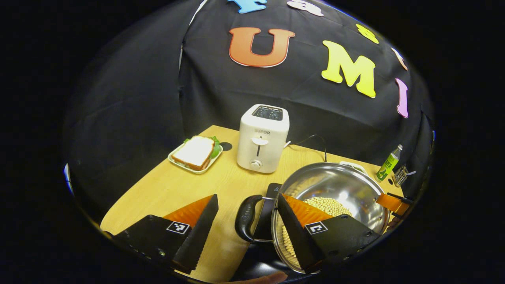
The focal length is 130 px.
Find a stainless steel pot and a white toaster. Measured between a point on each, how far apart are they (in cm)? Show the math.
Stainless steel pot: pixel (323, 180), depth ≈ 22.2 cm
White toaster: pixel (265, 119), depth ≈ 28.5 cm
Difference in the image plane ≈ 19.0 cm
Depth difference = 28.5 - 22.2 = 6.3 cm
Straight-line distance = sqrt(difference in the image plane^2 + depth difference^2) = sqrt(19.0^2 + 6.3^2) = 20.0 cm
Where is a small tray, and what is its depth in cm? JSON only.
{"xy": [197, 172], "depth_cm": 27.1}
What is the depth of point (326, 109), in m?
0.498
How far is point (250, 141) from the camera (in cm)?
28.4
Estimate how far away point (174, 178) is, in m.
0.253
